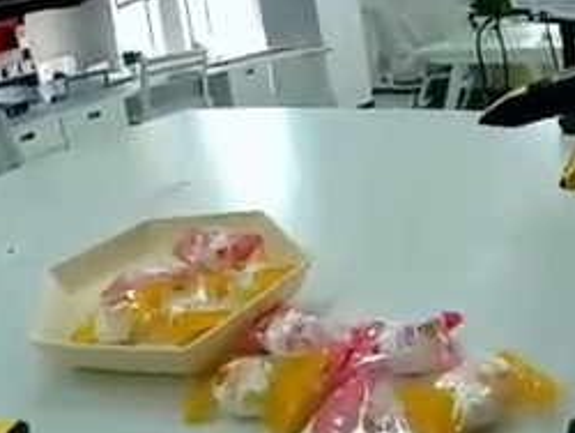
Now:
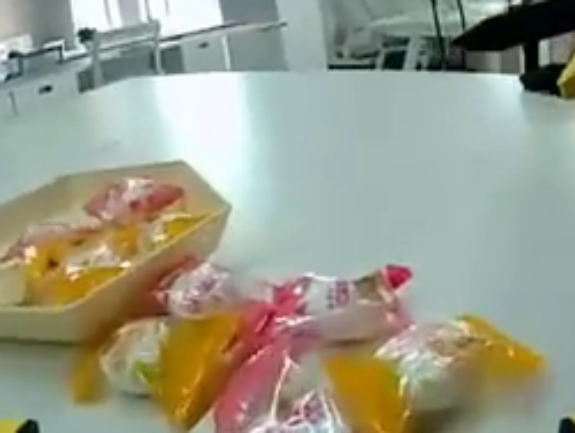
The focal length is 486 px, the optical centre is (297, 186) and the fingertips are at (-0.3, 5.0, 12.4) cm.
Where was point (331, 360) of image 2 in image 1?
[402, 388]
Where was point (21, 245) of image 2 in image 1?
[122, 288]
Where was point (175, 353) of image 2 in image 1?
[279, 384]
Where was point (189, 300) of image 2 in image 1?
[284, 340]
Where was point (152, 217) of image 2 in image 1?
[240, 266]
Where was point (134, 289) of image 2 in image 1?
[238, 331]
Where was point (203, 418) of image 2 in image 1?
[301, 432]
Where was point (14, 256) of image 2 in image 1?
[121, 300]
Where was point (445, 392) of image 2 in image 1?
[487, 413]
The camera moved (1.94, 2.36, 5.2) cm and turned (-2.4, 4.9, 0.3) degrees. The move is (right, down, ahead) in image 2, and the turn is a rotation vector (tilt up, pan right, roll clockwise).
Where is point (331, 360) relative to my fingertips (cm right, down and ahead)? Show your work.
Same point in image 1: (402, 388)
Lens distortion: too large to triangulate
Estimated depth: about 17.7 cm
Right of the camera: about 1.3 cm
Down from the camera: about 6.6 cm
From the fingertips = (right, down, depth) - fingertips = (1.3, 6.6, 17.7) - (-0.3, 5.0, 12.4) = (1.6, 1.6, 5.3) cm
Between the fingers? no
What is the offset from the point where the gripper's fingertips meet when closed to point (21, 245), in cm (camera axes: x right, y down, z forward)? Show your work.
Same point in image 1: (122, 288)
Lens distortion: too large to triangulate
Estimated depth: about 27.4 cm
Right of the camera: about -17.7 cm
Down from the camera: about 3.8 cm
From the fingertips = (right, down, depth) - fingertips = (-17.7, 3.8, 27.4) - (-0.3, 5.0, 12.4) = (-17.4, -1.2, 15.0) cm
Between the fingers? no
